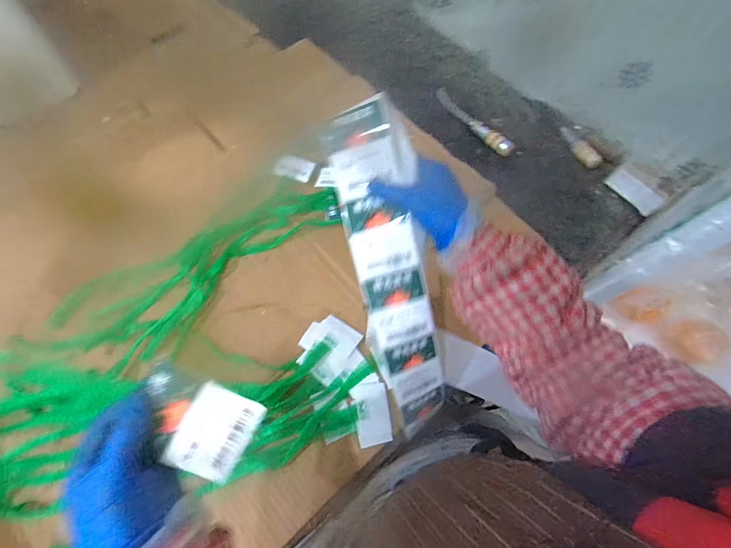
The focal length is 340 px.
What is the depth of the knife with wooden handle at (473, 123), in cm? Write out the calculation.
Edges: (435, 93), (512, 153)
True size ≈ 18.6 cm
Size in the image = √((512 − 435)² + (153 − 93)²) = 98 px
Distance from the camera = focal length × true size / size in the image = 340 × 18.6 / 98 = 64.5 cm
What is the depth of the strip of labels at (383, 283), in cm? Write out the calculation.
Edges: (356, 103), (429, 416)
True size ≈ 34.4 cm
Size in the image = √((429 − 356)² + (416 − 103)²) = 321 px
Distance from the camera = focal length × true size / size in the image = 340 × 34.4 / 321 = 36.4 cm
